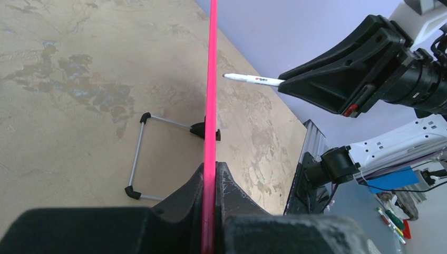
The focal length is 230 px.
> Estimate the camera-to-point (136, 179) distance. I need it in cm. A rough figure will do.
Looks like 35 cm.
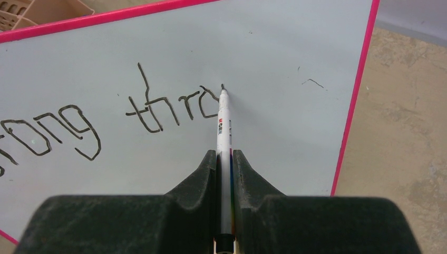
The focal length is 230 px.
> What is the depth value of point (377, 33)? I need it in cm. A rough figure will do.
Depth: 45 cm.
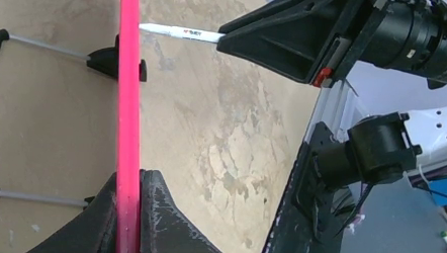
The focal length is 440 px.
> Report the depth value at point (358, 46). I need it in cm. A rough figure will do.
Looks like 34 cm.
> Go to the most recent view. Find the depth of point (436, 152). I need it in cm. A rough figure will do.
59 cm.
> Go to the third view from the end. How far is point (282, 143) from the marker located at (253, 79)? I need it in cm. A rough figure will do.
They're about 44 cm apart.
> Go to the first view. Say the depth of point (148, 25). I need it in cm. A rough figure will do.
56 cm from the camera.
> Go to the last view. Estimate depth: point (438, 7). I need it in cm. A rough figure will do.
That's 35 cm.
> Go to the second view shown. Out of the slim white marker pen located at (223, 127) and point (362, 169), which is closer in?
The slim white marker pen located at (223, 127) is in front.
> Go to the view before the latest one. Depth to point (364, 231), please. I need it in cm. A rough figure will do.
Point (364, 231) sits about 3 cm away.
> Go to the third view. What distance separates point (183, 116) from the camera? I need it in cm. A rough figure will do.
About 53 cm from the camera.
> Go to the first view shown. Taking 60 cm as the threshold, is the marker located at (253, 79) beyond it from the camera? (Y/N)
N.
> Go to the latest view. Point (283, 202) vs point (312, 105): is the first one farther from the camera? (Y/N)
N.
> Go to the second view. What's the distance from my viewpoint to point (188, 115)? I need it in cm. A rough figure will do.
I'd estimate 21 cm.
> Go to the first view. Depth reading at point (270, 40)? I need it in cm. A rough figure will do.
Looks like 80 cm.
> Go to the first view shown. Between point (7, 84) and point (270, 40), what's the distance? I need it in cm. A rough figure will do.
Looks like 71 cm.
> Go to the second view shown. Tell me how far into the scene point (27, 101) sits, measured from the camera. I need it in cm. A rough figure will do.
That's 18 cm.
